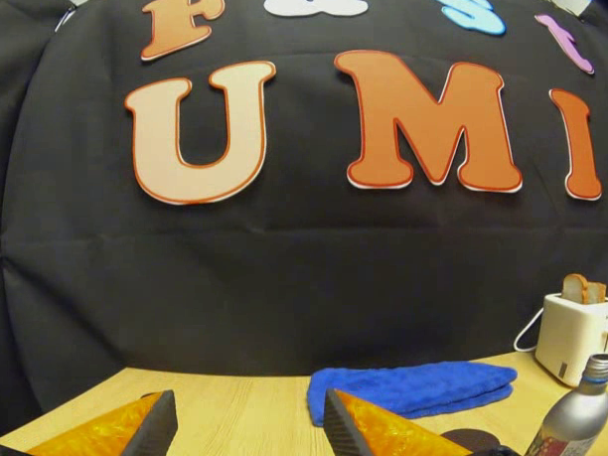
Which of pixel <67, 121> and pixel <419, 421> is at the front, depth-wise?
A. pixel <67, 121>
B. pixel <419, 421>
B
For pixel <440, 422> and pixel <134, 173>, which is farther from the camera?
A. pixel <134, 173>
B. pixel <440, 422>
A
How far is pixel <158, 102> from where the picture was taken?
A. 553 mm
B. 314 mm
A
please estimate depth for pixel <154, 98>
A. 361 mm
B. 848 mm
C. 553 mm
C
Is the camera more than 950 mm away from pixel <256, 46>?
A. No
B. Yes
A
What is the direct line distance between pixel <67, 121> and pixel <134, 173>?
A. 256 mm
B. 474 mm
C. 138 mm
A
